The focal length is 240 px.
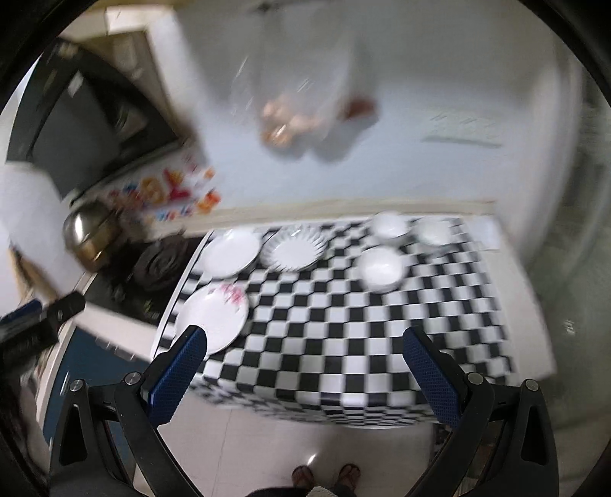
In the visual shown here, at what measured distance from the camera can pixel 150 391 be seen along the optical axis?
2.39 inches

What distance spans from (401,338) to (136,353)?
2.394 feet

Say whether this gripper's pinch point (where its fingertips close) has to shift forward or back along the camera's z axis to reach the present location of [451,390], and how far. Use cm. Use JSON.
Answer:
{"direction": "back", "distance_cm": 6.6}

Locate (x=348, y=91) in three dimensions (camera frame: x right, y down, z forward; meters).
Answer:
(0.093, -0.382, 0.436)

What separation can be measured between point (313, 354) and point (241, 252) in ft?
1.341

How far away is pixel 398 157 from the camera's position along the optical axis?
0.603 meters

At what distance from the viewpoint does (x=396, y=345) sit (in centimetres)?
45.3

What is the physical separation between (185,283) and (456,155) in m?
0.921

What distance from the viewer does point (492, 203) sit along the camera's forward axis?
2.043 ft

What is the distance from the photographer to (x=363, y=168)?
65.4 centimetres

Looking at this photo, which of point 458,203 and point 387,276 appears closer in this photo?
point 387,276

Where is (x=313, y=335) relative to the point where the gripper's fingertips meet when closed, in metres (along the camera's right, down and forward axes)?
(0.013, 0.132, 0.380)

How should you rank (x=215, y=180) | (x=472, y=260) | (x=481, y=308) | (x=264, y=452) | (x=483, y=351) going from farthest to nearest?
(x=264, y=452) > (x=215, y=180) > (x=472, y=260) > (x=481, y=308) > (x=483, y=351)

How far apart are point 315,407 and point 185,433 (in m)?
1.160

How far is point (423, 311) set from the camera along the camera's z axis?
489mm

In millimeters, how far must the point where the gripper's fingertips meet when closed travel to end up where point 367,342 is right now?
391

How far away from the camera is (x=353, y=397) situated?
1.315 feet

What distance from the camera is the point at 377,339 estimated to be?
0.472 metres

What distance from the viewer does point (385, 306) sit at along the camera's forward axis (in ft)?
1.709

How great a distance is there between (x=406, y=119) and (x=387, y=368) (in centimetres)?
61.0

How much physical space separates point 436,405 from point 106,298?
43.53 inches

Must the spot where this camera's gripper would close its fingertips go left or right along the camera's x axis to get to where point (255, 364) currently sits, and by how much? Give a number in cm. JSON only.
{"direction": "left", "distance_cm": 11.7}

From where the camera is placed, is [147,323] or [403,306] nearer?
[403,306]

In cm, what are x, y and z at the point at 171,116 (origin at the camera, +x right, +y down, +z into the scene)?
(-44.3, -46.8, 57.2)

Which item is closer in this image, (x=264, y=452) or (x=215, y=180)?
(x=215, y=180)

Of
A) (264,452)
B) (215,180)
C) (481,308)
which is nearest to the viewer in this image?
(481,308)

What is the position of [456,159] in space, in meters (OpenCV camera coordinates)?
(0.445, -0.297, 0.558)
